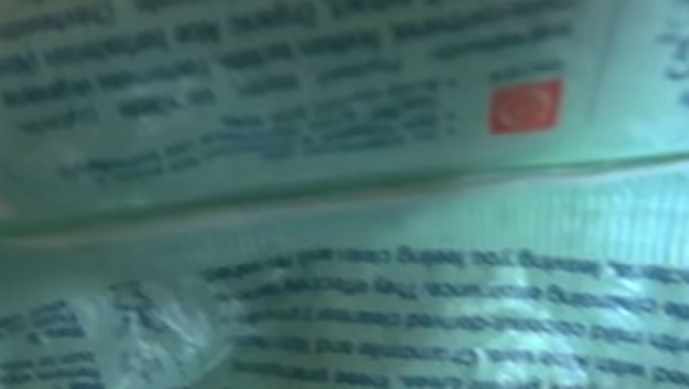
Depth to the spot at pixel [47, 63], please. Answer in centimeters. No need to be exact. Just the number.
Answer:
7
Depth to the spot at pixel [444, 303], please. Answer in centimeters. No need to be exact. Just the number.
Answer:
8
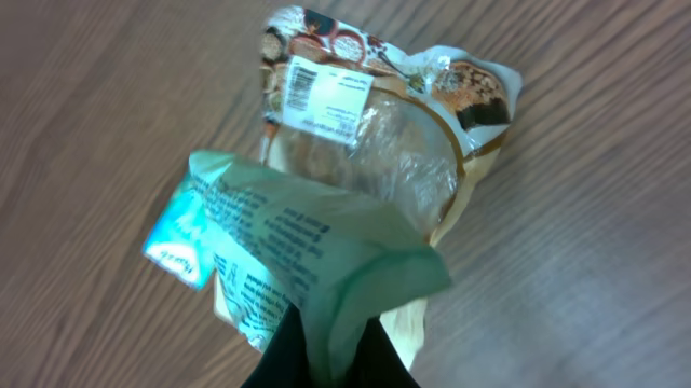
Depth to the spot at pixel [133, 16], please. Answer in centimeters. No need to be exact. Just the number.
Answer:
24
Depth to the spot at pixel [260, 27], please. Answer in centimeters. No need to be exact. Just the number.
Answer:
22
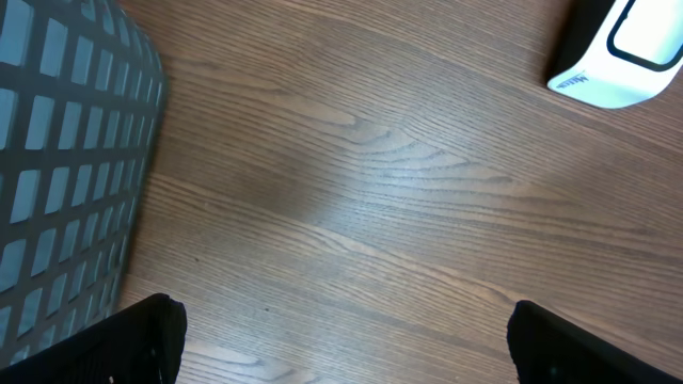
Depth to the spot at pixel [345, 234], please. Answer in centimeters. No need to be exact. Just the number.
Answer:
37
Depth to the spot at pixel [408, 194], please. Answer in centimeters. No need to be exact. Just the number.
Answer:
37
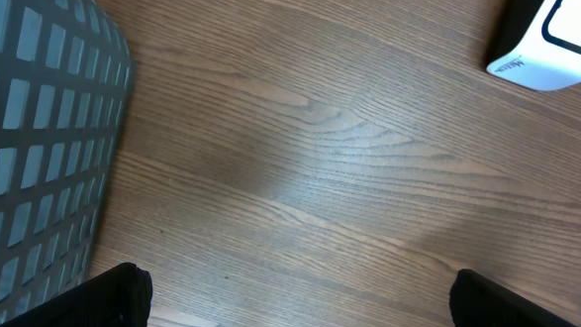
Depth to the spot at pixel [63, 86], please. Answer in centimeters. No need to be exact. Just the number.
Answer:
20
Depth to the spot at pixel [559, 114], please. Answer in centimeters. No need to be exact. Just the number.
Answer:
38
